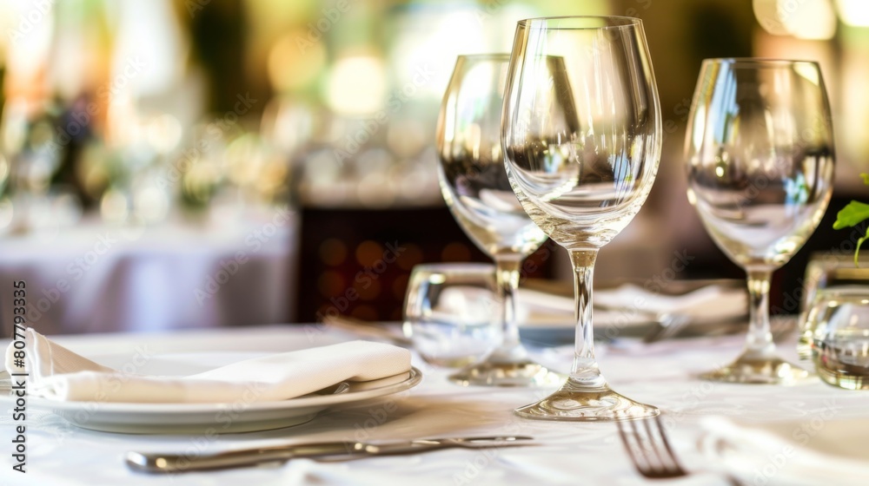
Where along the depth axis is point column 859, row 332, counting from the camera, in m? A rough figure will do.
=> 0.94 m
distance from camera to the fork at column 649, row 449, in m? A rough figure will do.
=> 0.77 m
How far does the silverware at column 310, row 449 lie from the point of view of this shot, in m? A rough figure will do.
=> 0.76 m
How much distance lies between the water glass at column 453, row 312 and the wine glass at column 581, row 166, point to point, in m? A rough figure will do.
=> 0.27 m
